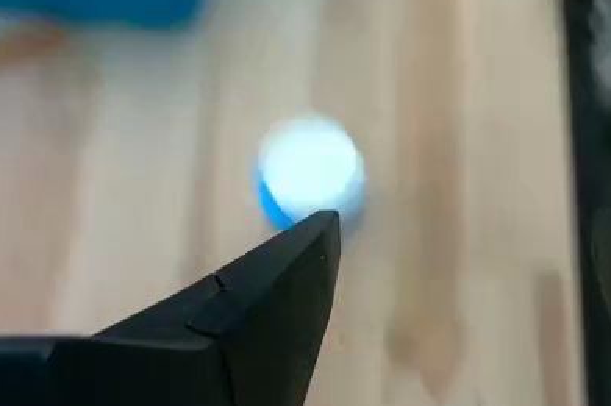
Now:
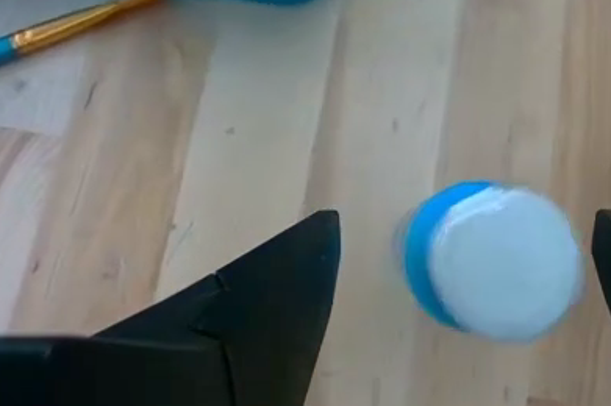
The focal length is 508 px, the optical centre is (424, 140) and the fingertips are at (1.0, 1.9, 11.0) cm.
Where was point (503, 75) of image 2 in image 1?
[352, 78]
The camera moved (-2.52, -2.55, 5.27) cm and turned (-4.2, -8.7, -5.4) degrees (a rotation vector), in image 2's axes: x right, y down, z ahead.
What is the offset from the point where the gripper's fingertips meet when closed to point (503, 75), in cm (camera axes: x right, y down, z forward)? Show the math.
Same point in image 1: (352, 78)
Lens distortion: small
With the camera's turn undone = (352, 78) rotated by (4.2, 8.7, 5.4) degrees = (437, 38)
Shift in x = 437 − 503 = -66 px
Pixels from centre = 437 − 424 = 13 px
Depth = (focal length × move right − pixels from centre × move ahead) ÷ shift = (508 × (-2.52) − 13 × 5.27) ÷ (-66) = (-1280.16 − 68.51) ÷ (-66) = -1348.67 ÷ (-66) = 20.4 cm
Right of the camera = (x − centre x) × depth ÷ focal length = (503 − 424) × 20.4 ÷ 508 = 3.2 cm
Down from the camera = (y − centre y) × depth ÷ focal length = (75 − 140) × 20.4 ÷ 508 = -2.6 cm
Offset = (right, down, depth) − fingertips = (3.2, -2.6, 20.4) − (1.0, 1.9, 11.0) = (2.2, -4.5, 9.4) cm
Between the fingers? no
